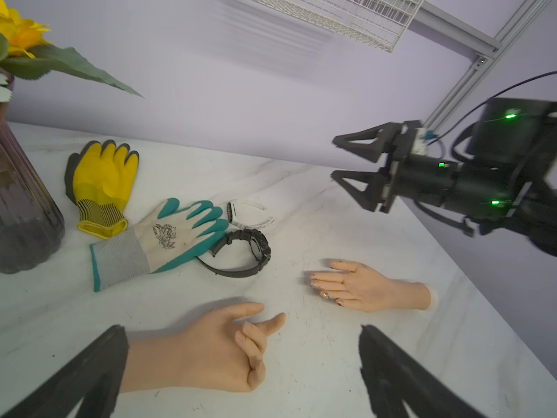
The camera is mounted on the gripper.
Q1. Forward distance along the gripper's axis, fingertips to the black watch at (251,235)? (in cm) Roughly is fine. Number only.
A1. 28

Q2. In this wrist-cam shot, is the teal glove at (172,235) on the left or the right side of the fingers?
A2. left

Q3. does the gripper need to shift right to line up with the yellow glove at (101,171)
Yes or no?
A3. No

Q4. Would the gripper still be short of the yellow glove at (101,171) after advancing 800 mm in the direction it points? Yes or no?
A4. No

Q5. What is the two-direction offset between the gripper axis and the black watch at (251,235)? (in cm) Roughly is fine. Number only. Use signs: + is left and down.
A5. [-1, 14]

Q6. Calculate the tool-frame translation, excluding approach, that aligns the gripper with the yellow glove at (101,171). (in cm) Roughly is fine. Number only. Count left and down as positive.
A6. [25, 5]

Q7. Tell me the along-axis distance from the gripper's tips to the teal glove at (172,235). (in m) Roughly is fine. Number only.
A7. 0.26

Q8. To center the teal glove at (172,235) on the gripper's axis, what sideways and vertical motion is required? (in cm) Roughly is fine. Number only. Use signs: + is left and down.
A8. [12, 13]

